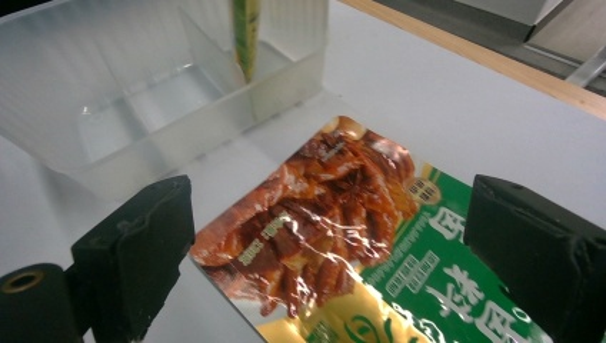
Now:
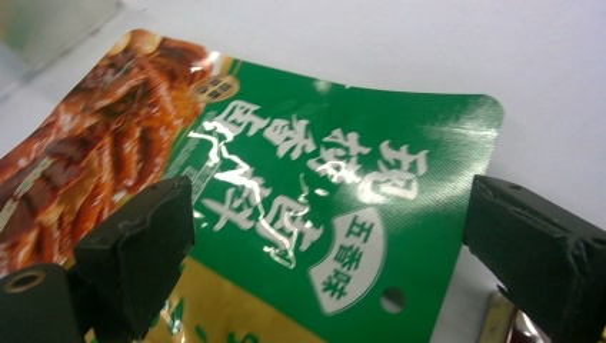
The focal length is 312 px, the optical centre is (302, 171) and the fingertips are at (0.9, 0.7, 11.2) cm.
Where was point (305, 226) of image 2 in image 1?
[513, 333]
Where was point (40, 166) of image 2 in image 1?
[280, 217]
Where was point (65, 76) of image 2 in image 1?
[277, 137]
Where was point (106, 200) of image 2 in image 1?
[344, 264]
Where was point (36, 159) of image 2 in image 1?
[271, 208]
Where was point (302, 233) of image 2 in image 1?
[511, 339]
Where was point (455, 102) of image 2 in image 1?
out of view
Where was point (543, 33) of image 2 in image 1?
out of view
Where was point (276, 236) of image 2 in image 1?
[492, 335]
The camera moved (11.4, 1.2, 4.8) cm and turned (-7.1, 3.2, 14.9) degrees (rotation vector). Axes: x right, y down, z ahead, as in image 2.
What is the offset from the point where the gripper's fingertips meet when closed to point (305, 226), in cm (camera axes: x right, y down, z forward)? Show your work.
Same point in image 1: (513, 333)
Lens distortion: small
Corrected for the turn = (513, 333) rotated by (7.1, -3.2, -14.9) degrees = (507, 231)
Shift in x = 507 - 305 = 202 px
Pixels from centre = 507 - 302 = 205 px
Depth = (focal length * move right - pixels from centre * move ahead) / shift = (312 * 11.4 - 205 * 4.8) / 202 = (3556.8 - 984) / 202 = 2572.8 / 202 = 12.7 cm
Right of the camera = (x - centre x) * depth / focal length = (305 - 302) * 12.7 / 312 = 0.1 cm
Down from the camera = (y - centre y) * depth / focal length = (226 - 171) * 12.7 / 312 = 2.2 cm
Offset = (right, down, depth) - fingertips = (0.1, 2.2, 12.7) - (0.9, 0.7, 11.2) = (-0.8, 1.5, 1.5) cm
Between the fingers? no
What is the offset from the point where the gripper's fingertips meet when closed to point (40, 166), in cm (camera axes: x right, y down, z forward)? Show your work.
Same point in image 1: (280, 217)
Lens distortion: small
Corrected for the turn = (280, 217) rotated by (7.1, -3.2, -14.9) degrees = (270, 185)
Shift in x = 270 - 40 = 230 px
Pixels from centre = 270 - 302 = -32 px
Depth = (focal length * move right - pixels from centre * move ahead) / shift = (312 * 11.4 - (-32) * 4.8) / 230 = (3556.8 - (-153.6)) / 230 = 3710.4 / 230 = 16.1 cm
Right of the camera: about -13.7 cm
Down from the camera: about -0.2 cm
Offset = (right, down, depth) - fingertips = (-13.7, -0.2, 16.1) - (0.9, 0.7, 11.2) = (-14.6, -0.9, 4.9) cm
Between the fingers? no
